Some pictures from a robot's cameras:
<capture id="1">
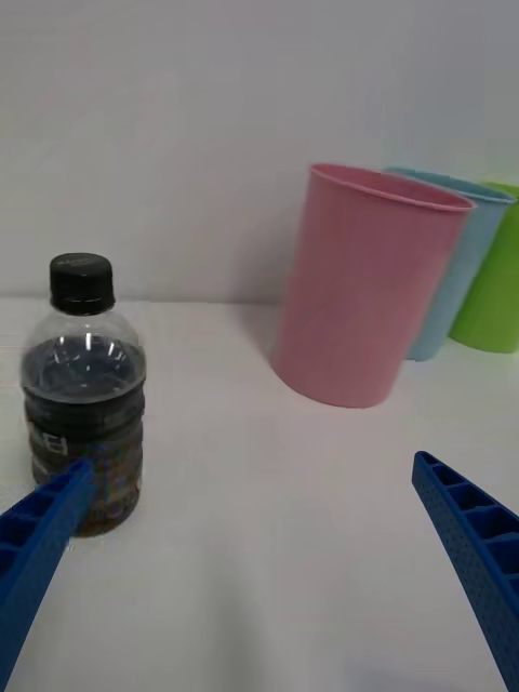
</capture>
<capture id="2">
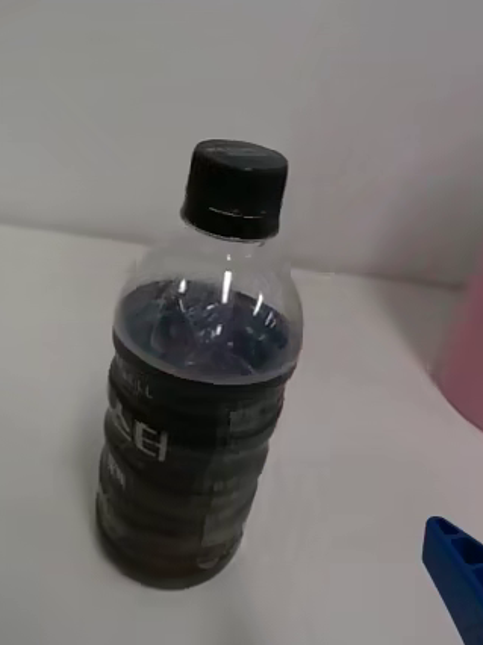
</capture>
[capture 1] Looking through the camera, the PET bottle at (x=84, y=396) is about 22.3 centimetres away.
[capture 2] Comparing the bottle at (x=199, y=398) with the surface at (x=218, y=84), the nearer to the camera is the bottle at (x=199, y=398).
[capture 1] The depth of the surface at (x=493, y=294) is 60.8 centimetres.
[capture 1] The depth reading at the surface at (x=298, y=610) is 25.8 centimetres.
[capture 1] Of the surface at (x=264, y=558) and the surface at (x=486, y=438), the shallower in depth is the surface at (x=264, y=558).
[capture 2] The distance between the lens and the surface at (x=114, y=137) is 51.0 centimetres.
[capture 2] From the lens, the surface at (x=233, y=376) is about 19.6 centimetres away.
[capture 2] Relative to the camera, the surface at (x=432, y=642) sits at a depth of 25.1 centimetres.
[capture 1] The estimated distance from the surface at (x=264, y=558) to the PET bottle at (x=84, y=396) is 16.3 centimetres.
